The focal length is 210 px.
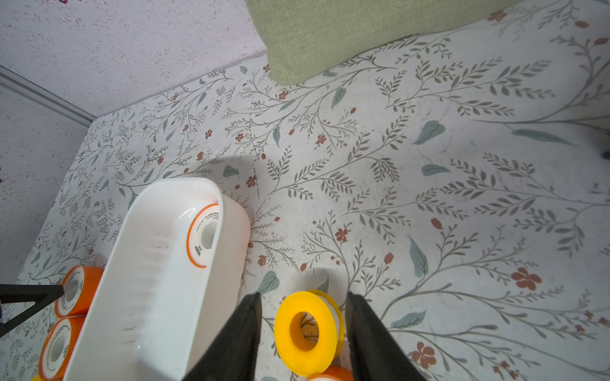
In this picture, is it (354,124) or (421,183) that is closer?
(421,183)

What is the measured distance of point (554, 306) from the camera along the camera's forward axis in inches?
5.77

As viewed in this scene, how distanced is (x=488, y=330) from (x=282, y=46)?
0.330 m

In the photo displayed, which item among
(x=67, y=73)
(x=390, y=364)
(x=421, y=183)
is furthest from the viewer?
(x=67, y=73)

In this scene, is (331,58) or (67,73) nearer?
(331,58)

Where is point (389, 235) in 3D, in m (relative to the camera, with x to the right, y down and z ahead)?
(0.084, 0.044, 0.204)

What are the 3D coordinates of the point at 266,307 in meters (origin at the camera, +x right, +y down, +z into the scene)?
(-0.038, 0.120, 0.227)

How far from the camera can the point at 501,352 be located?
0.150 m

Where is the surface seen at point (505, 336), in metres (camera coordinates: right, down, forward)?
(0.145, 0.100, 0.151)

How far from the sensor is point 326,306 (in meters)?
0.181

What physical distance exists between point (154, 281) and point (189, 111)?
0.295 metres

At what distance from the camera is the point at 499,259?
16.6cm

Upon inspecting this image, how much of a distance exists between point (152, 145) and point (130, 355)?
34.4cm

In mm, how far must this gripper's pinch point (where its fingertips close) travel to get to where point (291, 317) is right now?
113

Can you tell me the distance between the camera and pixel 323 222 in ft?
0.768

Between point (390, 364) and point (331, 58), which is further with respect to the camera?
point (331, 58)

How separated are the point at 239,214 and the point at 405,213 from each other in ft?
0.564

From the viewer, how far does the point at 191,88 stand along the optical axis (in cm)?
45.6

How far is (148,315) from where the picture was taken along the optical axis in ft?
0.923

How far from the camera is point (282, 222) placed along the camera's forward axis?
255mm

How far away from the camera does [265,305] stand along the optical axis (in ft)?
0.751

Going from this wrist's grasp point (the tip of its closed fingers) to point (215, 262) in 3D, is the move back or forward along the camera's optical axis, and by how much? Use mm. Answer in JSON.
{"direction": "forward", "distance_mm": 101}

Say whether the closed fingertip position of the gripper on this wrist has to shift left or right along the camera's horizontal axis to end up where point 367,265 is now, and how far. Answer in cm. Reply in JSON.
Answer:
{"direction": "right", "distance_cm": 6.1}

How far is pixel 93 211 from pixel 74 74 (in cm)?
34.0

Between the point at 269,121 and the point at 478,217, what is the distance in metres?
0.272

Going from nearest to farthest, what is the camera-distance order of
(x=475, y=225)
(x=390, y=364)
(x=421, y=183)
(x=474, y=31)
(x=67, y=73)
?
(x=390, y=364) < (x=475, y=225) < (x=421, y=183) < (x=474, y=31) < (x=67, y=73)

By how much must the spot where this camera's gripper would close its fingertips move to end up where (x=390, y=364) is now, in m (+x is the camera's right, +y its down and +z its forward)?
(0.024, -0.004, -0.035)
